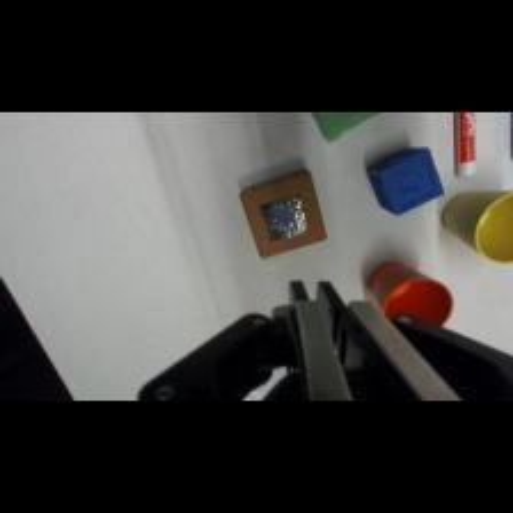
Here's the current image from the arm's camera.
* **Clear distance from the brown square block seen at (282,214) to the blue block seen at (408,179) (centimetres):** 6.8
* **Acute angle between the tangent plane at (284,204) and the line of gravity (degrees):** 88
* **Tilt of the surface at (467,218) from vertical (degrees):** 8
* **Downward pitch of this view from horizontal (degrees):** 72
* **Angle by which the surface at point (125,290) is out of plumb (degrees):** 90
